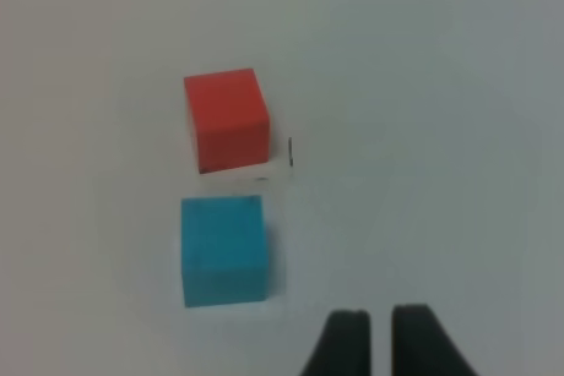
1. how far left or right do the fingers have to go to be in line with the blue cube
No need to be exact. Reply in plain English.
The left/right gap between the gripper fingers and the blue cube measures 6 centimeters to the left.
2. Distance the end effector must still advance to draw even with the blue cube? No need to be exact. Reply in plain English.
Along where the gripper points, the separation between its tips and the blue cube is 22 centimeters.
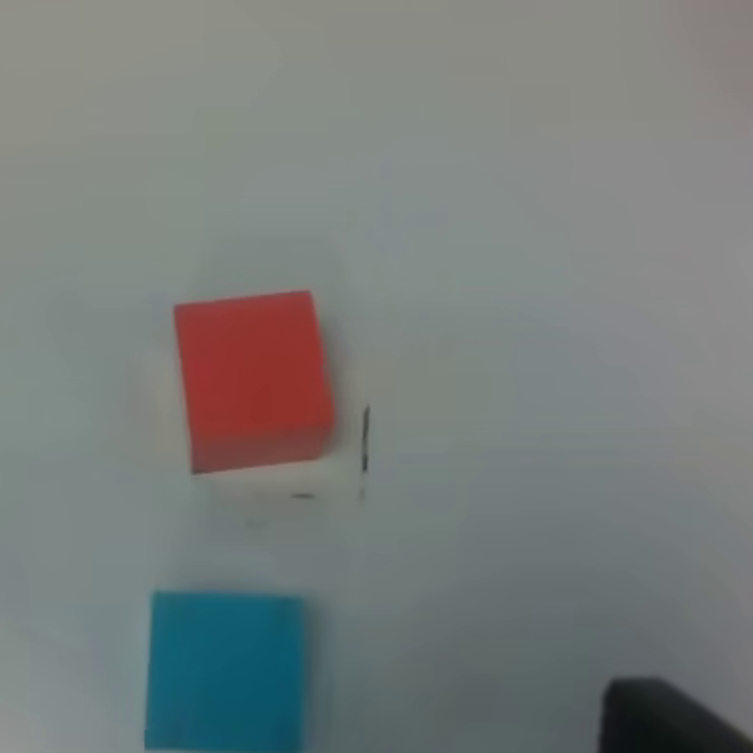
3. Distance the end effector must still advance to draw even with the cube near <257, 394>? No need to be exact. Reply in plain English.
Along where the gripper points, the separation between its tips and the cube near <257, 394> is 20 centimeters.
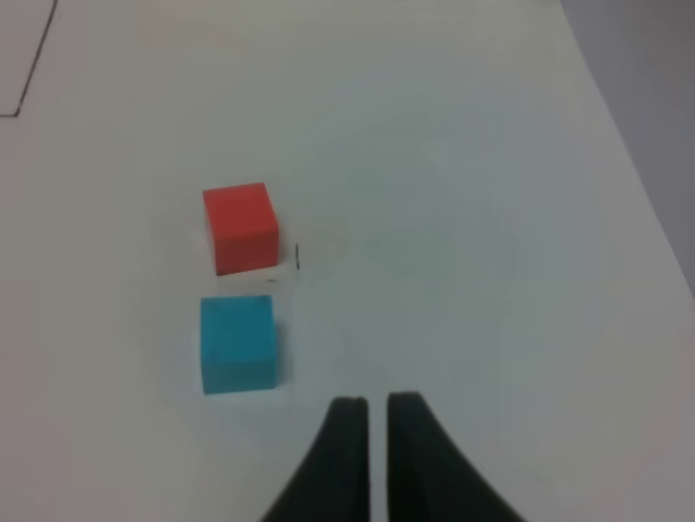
4. Distance the end effector must still advance to draw even with the blue cube? No need to be exact. Reply in plain English.
Along where the gripper points, the separation between its tips and the blue cube is 22 centimeters.
